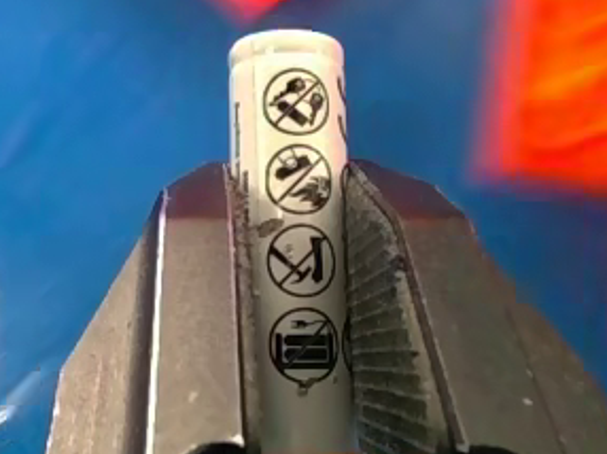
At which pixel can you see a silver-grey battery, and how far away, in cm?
(289, 247), 9.3 cm

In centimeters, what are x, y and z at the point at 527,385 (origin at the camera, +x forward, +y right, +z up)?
(6.8, 1.6, -1.2)

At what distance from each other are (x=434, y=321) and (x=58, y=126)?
0.09 metres

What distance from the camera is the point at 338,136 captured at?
0.10 metres

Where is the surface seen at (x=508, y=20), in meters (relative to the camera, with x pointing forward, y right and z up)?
(0.140, 0.033, 0.034)

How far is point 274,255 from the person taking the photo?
9.3 cm

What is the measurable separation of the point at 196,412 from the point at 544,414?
0.03 meters

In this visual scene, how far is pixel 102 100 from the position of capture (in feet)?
0.46

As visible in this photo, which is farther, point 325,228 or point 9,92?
point 9,92

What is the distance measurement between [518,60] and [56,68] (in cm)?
7.7

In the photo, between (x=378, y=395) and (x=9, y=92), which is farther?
(x=9, y=92)

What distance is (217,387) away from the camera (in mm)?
65

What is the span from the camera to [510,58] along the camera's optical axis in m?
0.14

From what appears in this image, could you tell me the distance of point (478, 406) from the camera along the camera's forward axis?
0.07 meters

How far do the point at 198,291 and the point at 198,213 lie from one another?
0.01 meters

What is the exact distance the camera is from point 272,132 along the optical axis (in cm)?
9.7

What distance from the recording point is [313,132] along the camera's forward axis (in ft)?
0.32

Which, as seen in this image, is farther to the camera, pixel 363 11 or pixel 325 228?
pixel 363 11
